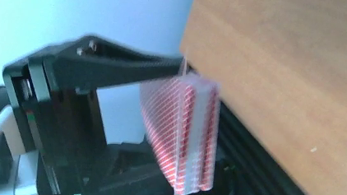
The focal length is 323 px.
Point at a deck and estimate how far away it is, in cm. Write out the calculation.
Pixel: (181, 135)
Opposite edges: (175, 77), (198, 191)
Size in the image = sqrt((198 - 175)**2 + (191 - 77)**2) = 116 px
Actual size ~ 6.6 cm
Distance = focal length * actual size / size in the image = 323 * 6.6 / 116 = 18.4 cm
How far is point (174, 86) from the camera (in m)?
0.19
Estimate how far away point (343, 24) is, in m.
0.29
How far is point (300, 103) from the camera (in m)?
0.33
